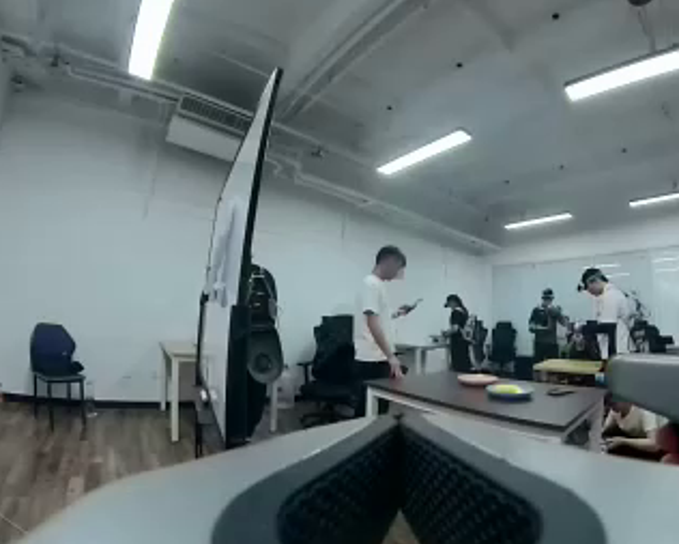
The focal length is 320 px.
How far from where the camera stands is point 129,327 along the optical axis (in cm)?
320.0

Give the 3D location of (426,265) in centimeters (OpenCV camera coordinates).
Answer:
(158.4, -11.5, 578.8)

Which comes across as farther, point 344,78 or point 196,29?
point 344,78

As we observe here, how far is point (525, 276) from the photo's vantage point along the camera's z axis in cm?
592.2

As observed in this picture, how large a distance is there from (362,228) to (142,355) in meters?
3.40

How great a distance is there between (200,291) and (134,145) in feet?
5.90

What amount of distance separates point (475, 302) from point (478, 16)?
5644 mm

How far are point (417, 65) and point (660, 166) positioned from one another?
4.50m

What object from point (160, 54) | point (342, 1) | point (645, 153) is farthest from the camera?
point (645, 153)

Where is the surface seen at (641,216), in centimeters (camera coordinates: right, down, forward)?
(534.2, -99.0, 423.5)

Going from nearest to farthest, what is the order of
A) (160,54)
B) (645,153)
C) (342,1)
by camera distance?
(342,1), (160,54), (645,153)

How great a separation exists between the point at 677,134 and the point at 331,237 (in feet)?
17.26

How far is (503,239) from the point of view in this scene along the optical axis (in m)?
6.47

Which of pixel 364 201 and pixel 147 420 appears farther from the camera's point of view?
pixel 364 201

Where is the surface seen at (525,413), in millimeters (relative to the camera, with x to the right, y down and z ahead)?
(811, 655, 1241)

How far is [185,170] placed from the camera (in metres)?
3.64

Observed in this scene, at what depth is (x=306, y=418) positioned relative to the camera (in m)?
3.38

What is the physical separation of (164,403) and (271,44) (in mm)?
3726

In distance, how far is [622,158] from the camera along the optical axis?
369.2 cm

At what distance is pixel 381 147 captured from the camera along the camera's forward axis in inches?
179.34

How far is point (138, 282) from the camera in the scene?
329.4 cm

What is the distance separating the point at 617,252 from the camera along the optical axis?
14.875ft
